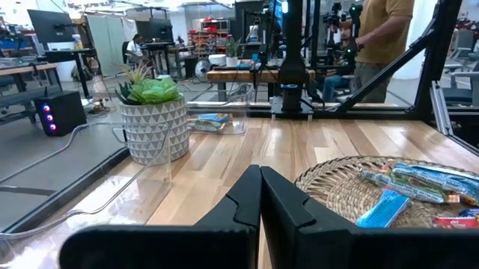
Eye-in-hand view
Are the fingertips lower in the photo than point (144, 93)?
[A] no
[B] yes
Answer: B
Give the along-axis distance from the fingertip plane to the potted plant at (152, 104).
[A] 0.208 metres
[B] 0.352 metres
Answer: B
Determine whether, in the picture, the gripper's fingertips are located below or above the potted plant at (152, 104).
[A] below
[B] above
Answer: A
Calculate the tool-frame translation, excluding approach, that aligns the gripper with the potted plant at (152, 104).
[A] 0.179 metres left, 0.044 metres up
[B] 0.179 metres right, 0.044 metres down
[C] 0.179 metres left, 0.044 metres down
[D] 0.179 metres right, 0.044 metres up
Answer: C
